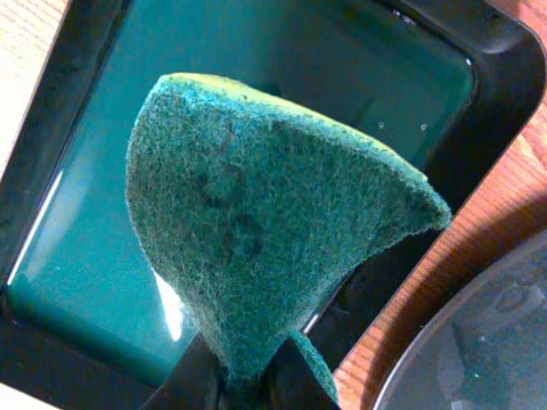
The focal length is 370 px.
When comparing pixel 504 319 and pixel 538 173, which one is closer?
pixel 538 173

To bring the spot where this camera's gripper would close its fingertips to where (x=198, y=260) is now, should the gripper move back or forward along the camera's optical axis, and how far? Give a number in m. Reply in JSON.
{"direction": "back", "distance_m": 0.024}

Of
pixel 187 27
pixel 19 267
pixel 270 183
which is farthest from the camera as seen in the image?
pixel 19 267

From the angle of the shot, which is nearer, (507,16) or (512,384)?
(507,16)

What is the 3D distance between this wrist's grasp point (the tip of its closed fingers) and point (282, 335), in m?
0.03

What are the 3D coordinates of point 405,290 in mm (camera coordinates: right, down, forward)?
(79, 52, 231)

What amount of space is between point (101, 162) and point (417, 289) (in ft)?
0.65

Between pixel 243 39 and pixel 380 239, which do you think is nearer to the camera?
pixel 380 239

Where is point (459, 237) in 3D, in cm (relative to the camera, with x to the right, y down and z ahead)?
(10.7, 1.9, 22.4)

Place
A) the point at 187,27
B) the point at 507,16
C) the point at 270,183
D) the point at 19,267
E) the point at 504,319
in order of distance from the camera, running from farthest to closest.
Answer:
the point at 504,319 → the point at 19,267 → the point at 187,27 → the point at 507,16 → the point at 270,183

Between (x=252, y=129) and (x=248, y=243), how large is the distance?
21mm

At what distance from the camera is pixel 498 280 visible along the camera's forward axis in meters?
0.23

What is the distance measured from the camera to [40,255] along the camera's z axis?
0.673 ft

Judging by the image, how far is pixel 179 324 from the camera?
0.22 metres

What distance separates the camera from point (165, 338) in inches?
8.92

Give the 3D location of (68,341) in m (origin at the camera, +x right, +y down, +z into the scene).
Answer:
(-0.128, 0.085, 0.220)

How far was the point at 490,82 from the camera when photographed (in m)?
0.19

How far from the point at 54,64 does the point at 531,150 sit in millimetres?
243

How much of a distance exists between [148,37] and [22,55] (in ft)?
0.22

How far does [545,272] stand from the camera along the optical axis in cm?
22.9

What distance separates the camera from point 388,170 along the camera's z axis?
73mm

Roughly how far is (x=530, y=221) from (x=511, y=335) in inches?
2.87

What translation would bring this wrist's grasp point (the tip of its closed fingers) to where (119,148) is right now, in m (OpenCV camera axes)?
(-0.074, -0.064, 0.098)

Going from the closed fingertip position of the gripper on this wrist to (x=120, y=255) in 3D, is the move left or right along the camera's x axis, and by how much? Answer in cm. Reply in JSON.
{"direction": "left", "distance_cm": 8.1}

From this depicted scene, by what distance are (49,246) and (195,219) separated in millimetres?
178

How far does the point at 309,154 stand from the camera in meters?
0.07

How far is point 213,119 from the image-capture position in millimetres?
68
